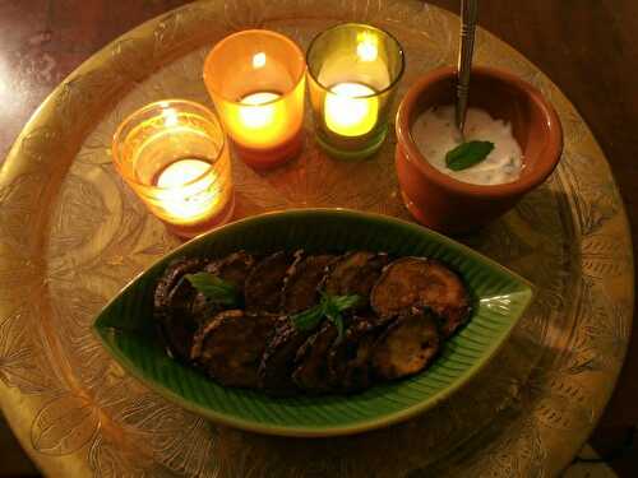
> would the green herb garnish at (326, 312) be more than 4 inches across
no
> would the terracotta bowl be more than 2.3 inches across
yes
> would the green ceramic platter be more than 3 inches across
yes
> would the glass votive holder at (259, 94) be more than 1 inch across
yes
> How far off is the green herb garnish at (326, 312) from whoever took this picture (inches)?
roughly 19.4 inches
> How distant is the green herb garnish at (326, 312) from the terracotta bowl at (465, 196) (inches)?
roughly 4.2 inches
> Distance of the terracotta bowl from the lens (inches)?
roughly 20.2 inches
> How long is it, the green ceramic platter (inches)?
roughly 9.4 inches
